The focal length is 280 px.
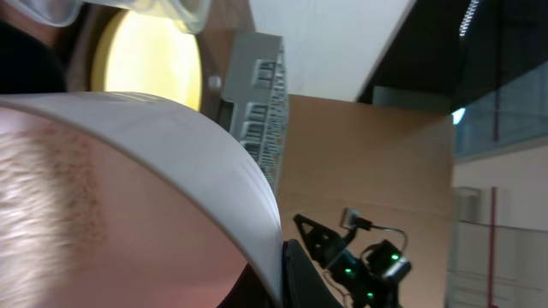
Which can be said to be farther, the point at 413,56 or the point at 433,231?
the point at 433,231

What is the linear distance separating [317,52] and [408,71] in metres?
0.455

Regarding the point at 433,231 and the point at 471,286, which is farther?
the point at 471,286

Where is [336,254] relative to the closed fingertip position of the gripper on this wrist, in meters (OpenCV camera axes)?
(0.113, 0.153, 0.423)

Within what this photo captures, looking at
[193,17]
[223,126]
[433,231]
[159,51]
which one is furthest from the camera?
[433,231]

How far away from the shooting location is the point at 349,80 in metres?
0.992

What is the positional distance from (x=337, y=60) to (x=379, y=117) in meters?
0.395

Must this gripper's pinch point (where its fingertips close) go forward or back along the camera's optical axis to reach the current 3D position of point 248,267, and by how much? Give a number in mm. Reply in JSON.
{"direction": "back", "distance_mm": 24}

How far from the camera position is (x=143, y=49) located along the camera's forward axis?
0.280 m

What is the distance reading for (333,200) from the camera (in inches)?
43.69

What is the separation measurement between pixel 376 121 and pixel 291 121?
1.146ft

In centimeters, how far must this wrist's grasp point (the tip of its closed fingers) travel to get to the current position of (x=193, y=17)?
14.3

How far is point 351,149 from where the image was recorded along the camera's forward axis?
3.722 ft

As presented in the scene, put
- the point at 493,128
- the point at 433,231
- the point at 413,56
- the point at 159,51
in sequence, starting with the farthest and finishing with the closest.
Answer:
the point at 493,128, the point at 433,231, the point at 413,56, the point at 159,51

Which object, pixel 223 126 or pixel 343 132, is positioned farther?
pixel 343 132

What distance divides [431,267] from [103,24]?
123.8cm

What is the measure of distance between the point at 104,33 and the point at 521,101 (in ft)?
8.838

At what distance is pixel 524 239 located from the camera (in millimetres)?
2031

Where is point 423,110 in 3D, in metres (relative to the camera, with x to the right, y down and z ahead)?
(0.608, -0.180, 1.141)

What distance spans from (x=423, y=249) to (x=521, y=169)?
1.599 meters

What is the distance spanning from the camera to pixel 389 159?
1.121 m

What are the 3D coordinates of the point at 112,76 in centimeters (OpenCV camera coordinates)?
(-14.3, -6.8, 24.1)

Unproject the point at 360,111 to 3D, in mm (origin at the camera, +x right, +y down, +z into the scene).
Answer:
(349, -178, 1154)

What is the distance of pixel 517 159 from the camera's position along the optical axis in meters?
2.059

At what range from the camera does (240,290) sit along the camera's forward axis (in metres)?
0.060

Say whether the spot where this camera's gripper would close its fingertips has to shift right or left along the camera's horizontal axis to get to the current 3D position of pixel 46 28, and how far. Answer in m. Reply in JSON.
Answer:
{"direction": "left", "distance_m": 0.150}

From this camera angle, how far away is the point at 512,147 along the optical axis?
2.093 metres
